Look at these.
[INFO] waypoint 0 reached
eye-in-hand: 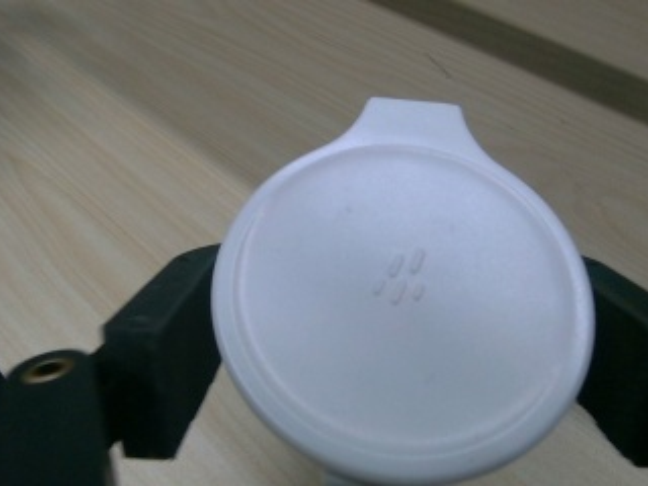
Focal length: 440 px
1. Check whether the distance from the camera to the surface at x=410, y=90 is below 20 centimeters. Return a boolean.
False
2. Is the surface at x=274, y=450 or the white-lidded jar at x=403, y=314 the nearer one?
The white-lidded jar at x=403, y=314.
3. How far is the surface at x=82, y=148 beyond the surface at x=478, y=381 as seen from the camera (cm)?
26.5 centimeters.
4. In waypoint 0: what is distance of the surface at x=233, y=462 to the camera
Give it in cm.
21.6 centimeters.
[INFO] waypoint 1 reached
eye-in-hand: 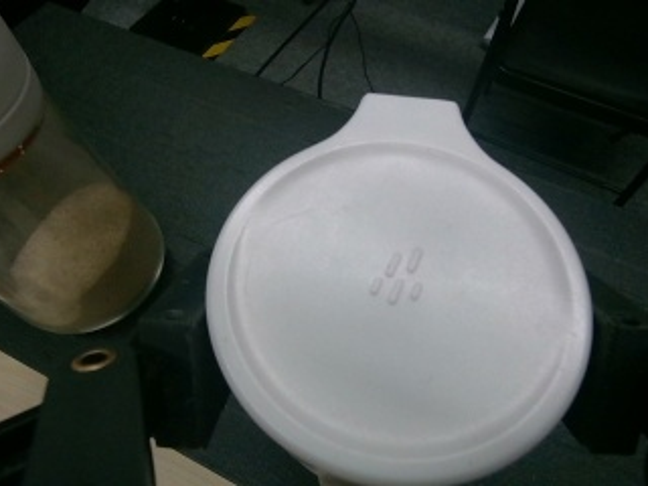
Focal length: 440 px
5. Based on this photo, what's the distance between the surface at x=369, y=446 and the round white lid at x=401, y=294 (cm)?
2.6 centimeters.
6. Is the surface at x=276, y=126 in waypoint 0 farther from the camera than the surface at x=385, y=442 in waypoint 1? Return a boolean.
True
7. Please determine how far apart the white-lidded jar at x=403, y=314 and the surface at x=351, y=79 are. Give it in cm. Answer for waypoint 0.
33.1 centimeters.
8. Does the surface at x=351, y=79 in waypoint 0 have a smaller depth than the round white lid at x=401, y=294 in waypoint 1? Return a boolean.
False
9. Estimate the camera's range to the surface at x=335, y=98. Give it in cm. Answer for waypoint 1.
179.3 centimeters.
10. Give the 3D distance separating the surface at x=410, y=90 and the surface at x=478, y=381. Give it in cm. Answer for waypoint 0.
33.1 centimeters.
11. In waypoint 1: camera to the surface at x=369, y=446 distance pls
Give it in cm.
6.8 centimeters.
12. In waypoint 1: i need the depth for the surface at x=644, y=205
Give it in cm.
143.4 centimeters.
